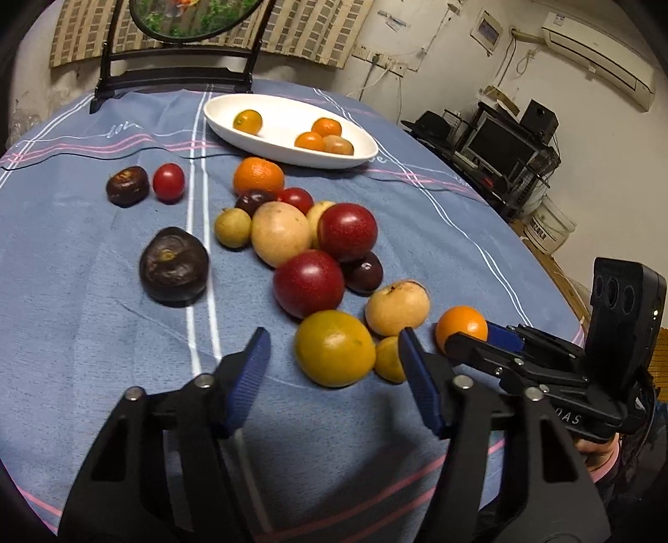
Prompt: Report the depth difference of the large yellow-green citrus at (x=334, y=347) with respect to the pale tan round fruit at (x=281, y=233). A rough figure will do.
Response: -0.04 meters

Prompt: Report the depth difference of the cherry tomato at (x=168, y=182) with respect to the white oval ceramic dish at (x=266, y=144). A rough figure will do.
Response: -0.06 meters

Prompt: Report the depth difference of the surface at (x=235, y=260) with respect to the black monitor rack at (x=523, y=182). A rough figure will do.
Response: -0.91 meters

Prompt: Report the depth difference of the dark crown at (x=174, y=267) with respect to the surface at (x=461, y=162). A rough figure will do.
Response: -0.96 meters

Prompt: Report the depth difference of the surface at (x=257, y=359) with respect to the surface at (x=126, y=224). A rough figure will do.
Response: -0.04 meters

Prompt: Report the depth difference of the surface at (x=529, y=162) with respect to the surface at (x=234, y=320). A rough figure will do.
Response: 0.82 meters

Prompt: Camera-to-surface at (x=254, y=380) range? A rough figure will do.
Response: 0.09 meters

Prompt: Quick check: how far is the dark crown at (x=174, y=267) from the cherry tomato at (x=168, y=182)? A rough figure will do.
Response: 0.09 meters

